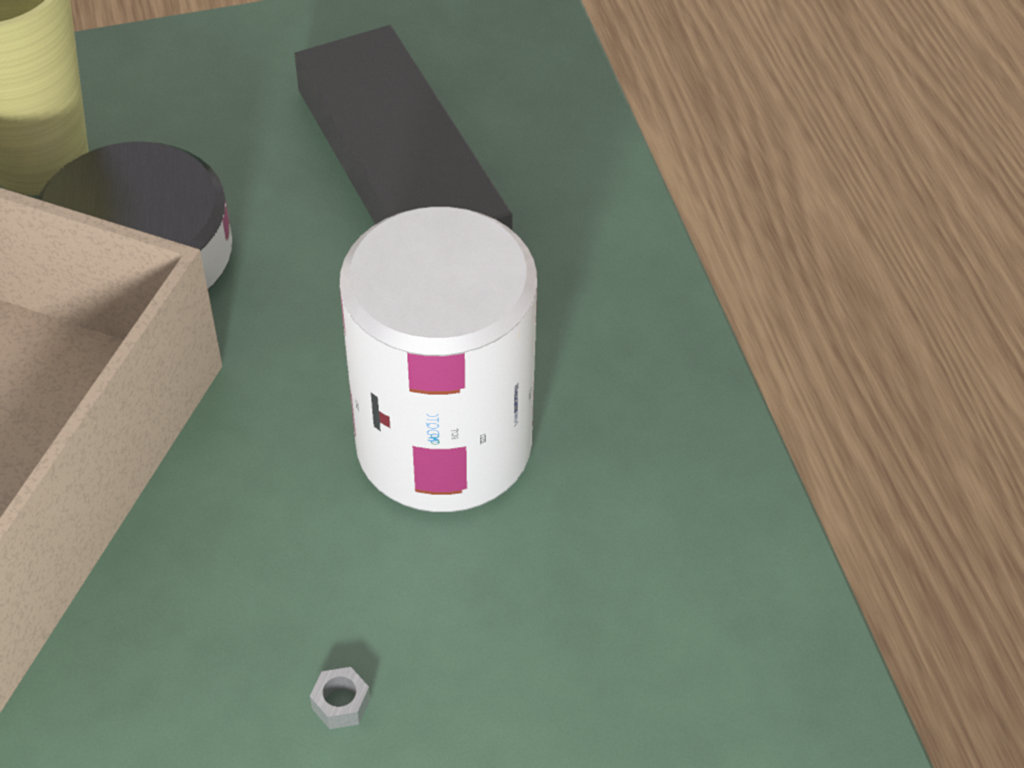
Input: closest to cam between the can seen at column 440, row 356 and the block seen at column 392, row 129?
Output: The can
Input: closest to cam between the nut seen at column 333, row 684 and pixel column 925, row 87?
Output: The nut seen at column 333, row 684
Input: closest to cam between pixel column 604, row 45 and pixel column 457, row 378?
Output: Pixel column 457, row 378
